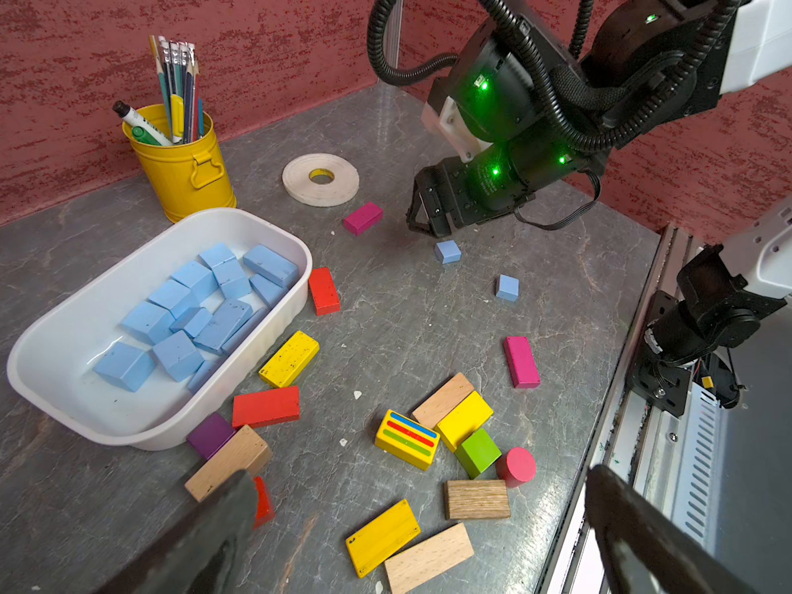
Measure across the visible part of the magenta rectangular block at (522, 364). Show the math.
Real size ≈ 6.1 cm
Opposite edges: (515, 336), (528, 387)
Apparent size = √((528 − 515)² + (387 − 336)²) = 53 px
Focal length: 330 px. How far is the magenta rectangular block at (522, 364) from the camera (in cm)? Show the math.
Depth = focal length × real size ÷ apparent size = 330 × 6.1 ÷ 53 = 38.0 cm
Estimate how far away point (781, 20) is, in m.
0.190
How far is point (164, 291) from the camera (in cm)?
36.5
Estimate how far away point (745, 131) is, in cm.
53.6
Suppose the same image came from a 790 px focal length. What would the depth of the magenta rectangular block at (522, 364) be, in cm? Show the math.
Depth = focal length × real size ÷ apparent size = 790 × 6.1 ÷ 53 = 90.9 cm
